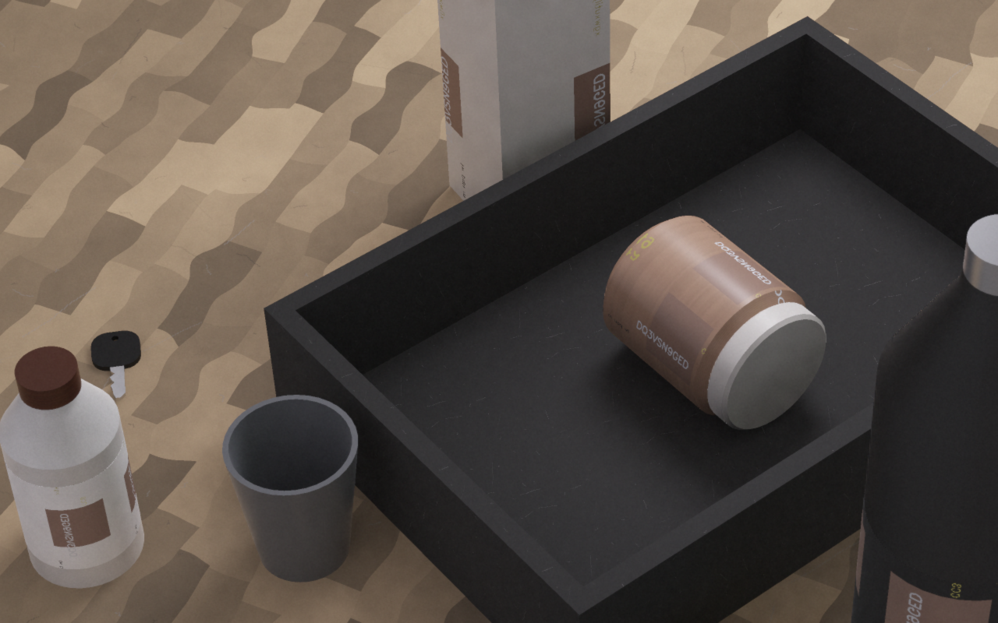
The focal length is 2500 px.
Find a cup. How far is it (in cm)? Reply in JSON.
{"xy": [291, 461], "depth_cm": 126.4}
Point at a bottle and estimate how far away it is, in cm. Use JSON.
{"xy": [70, 473], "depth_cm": 120.0}
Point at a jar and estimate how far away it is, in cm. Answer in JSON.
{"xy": [713, 322], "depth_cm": 127.3}
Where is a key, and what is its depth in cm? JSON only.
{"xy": [116, 357], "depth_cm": 137.1}
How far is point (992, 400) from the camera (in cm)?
98.2
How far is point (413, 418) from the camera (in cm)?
133.1
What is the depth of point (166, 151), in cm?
149.8
